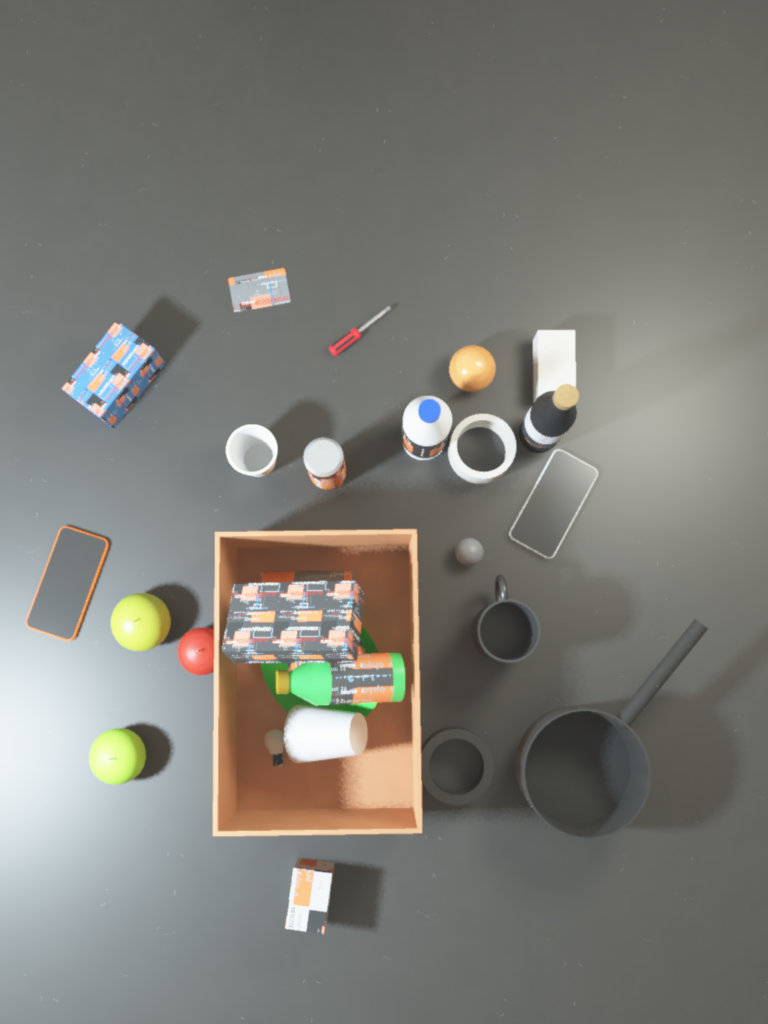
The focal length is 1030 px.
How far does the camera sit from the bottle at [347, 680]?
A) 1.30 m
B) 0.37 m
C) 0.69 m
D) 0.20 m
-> A
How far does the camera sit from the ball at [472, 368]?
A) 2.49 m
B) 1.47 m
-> B
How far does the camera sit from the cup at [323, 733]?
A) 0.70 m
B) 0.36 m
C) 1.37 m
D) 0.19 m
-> C
